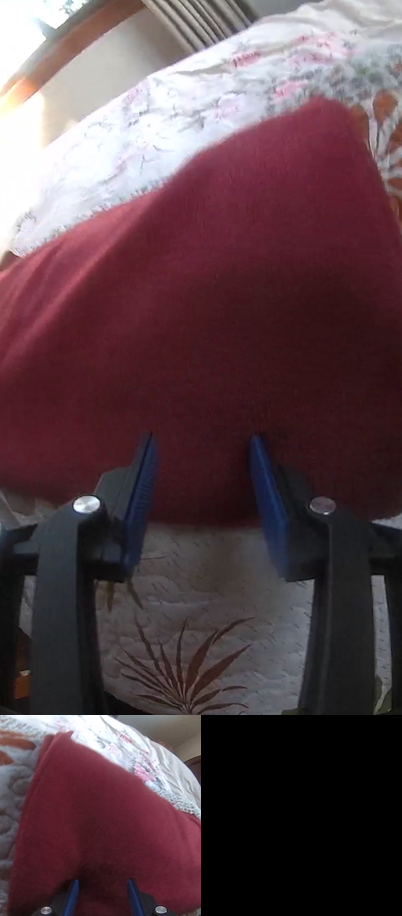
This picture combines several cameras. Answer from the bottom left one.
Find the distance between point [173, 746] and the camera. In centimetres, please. Estimated at 176.2 centimetres.
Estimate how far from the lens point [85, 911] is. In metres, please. Looks like 0.116 metres.
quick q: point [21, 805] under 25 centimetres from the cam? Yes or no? yes
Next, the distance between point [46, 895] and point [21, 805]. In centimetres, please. Estimated: 9.4 centimetres.
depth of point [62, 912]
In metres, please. Looks like 0.068 metres.
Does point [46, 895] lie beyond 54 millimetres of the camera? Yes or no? yes
